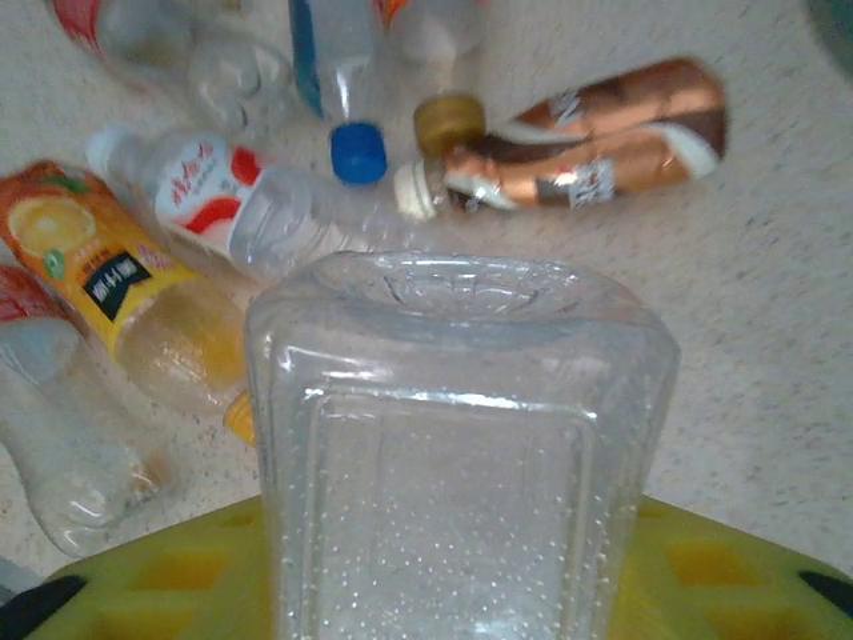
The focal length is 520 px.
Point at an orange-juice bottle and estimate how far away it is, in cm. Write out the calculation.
Location: (120, 287)
Opposite edges: (88, 322), (158, 245)
Span in pixels = √((158 − 88)² + (322 − 245)²) = 104 px
Real span ≈ 5.2 cm
Distance from the camera = focal length × real span / span in pixels = 520 × 5.2 / 104 = 26.0 cm
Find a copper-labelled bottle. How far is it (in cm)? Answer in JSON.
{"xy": [600, 134], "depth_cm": 24.5}
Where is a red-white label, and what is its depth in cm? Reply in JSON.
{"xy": [203, 184], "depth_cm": 25.8}
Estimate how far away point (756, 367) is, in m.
0.266
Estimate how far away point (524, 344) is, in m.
0.064
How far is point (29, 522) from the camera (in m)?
0.297
